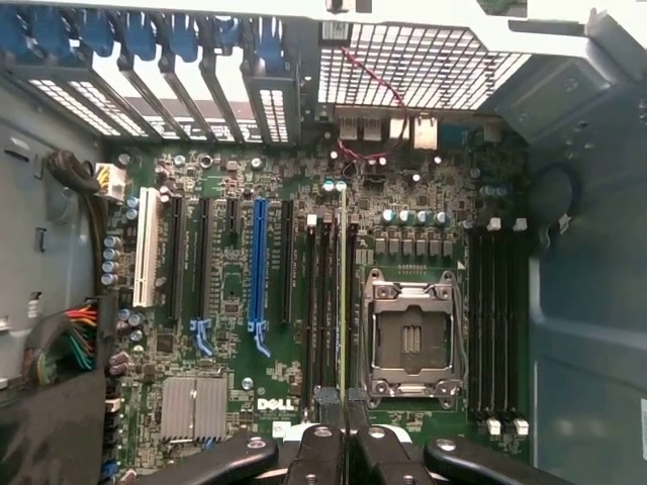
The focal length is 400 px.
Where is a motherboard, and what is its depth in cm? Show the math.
Pixel: (277, 277)
Endpoints: (119, 307), (521, 294)
Span in the image = sqrt((521 - 119)^2 + (307 - 294)^2) = 402 px
Physical span ≈ 30.4 cm
Depth = focal length * physical span / span in the image = 400 * 30.4 / 402 = 30.2 cm
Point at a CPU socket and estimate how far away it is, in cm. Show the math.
Pixel: (409, 335)
Endpoints: (412, 397), (413, 282)
Span in the image = sqrt((413 - 412)^2 + (397 - 282)^2) = 115 px
Physical span ≈ 8.4 cm
Depth = focal length * physical span / span in the image = 400 * 8.4 / 115 = 29.2 cm
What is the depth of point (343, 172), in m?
0.306
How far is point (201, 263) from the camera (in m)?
0.292
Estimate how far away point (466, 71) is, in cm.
22.7
